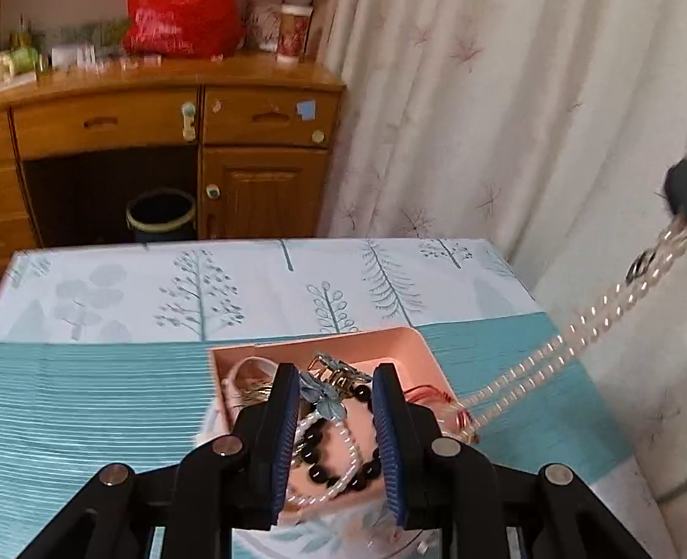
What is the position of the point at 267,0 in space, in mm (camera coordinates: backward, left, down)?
(-950, 236, -900)

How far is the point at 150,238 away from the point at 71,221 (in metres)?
0.34

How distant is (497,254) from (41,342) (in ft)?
1.95

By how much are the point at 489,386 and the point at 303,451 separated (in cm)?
20.1

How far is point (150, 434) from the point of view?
0.25 m

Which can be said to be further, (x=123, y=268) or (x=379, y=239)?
(x=379, y=239)

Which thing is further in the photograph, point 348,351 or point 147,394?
point 348,351

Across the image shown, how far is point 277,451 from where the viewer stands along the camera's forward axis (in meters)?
0.08

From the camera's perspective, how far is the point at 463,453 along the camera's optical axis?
0.07m

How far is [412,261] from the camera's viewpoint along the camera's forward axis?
1.571ft

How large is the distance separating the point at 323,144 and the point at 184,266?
67.0cm

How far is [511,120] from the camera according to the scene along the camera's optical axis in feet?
1.67

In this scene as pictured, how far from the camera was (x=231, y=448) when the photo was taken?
0.243 ft

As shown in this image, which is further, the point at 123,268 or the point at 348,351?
the point at 123,268

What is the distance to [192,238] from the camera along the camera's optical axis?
1.12 metres

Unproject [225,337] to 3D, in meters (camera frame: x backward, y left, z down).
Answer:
(-0.332, 0.108, 0.053)

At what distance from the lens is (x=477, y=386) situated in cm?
35.2

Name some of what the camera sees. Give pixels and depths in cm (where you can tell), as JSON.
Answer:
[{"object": "black bead bracelet", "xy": [317, 468]}, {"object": "round white plate", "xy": [332, 550], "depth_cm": 21.6}, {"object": "pearl necklace", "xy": [552, 358]}, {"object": "pink tray", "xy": [411, 347], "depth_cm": 33.2}, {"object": "small hair clip", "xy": [332, 386]}]
